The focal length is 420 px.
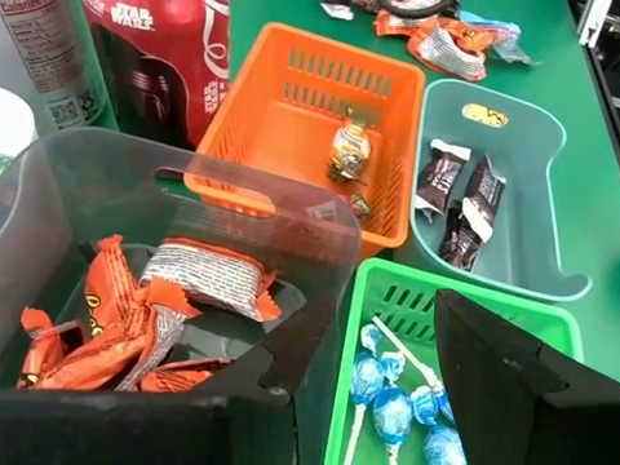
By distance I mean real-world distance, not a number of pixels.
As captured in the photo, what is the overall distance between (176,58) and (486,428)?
0.19 metres

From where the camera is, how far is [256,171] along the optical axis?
18.1 cm

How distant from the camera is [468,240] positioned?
270 millimetres

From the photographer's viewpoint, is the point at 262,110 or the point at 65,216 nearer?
the point at 65,216

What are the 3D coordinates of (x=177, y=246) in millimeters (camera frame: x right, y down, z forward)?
(-69, 7, 221)

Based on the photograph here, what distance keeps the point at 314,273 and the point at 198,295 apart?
0.198 feet

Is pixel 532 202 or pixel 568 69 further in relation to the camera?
pixel 568 69

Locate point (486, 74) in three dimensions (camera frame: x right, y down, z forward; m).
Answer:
(0.174, -0.156, 0.402)

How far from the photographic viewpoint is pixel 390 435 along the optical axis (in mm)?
197

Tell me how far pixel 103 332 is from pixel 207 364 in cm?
4.7

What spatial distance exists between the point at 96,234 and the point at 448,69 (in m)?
0.33

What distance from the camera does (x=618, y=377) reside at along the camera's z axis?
0.25 m

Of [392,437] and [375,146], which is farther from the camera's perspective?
[375,146]

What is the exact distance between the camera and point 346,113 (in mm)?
298

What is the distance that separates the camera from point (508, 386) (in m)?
0.06

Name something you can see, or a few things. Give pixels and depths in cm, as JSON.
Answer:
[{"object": "green bin", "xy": [415, 309], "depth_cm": 21.4}]

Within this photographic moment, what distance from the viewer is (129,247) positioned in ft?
0.77

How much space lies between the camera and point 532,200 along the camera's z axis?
286 millimetres
